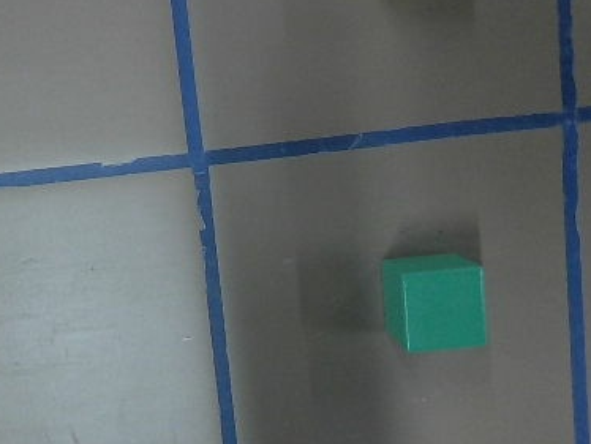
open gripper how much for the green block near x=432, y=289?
approx. 6 cm
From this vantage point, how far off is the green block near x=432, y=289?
approx. 44 cm
